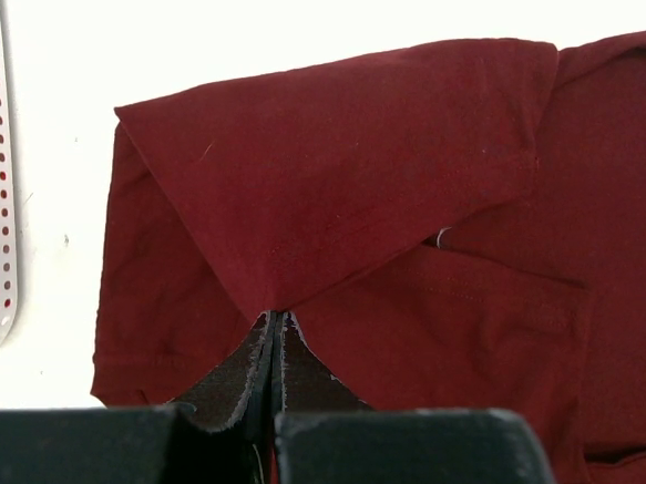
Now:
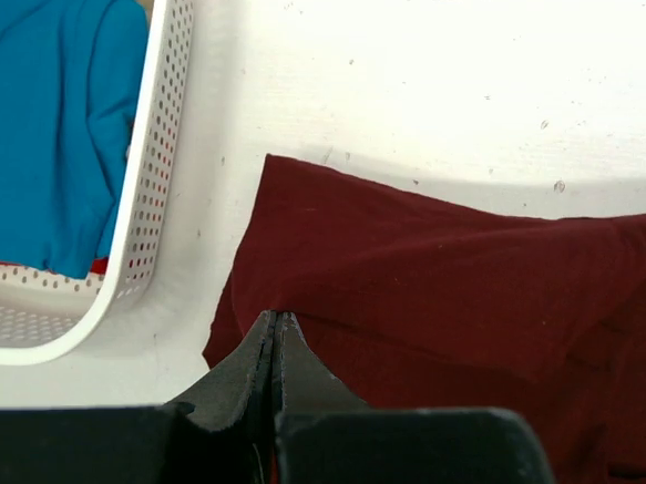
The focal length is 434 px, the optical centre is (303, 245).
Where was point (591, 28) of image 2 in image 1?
out of view
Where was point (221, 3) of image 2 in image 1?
out of view
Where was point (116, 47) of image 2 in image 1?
out of view
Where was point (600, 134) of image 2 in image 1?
[545, 24]
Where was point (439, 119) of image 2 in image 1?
[336, 38]
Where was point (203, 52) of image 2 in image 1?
out of view
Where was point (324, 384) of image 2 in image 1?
on the gripper
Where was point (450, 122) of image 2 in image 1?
[351, 40]
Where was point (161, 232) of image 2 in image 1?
[20, 245]
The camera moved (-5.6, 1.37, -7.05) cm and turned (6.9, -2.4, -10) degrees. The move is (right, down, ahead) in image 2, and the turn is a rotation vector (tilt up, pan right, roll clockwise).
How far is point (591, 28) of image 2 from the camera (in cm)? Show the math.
In image 1: out of view, so can't triangulate
Depth by eye ≈ 30.7 cm
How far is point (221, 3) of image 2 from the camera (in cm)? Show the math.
In image 1: out of view, so can't triangulate
Depth by eye ≈ 36.7 cm
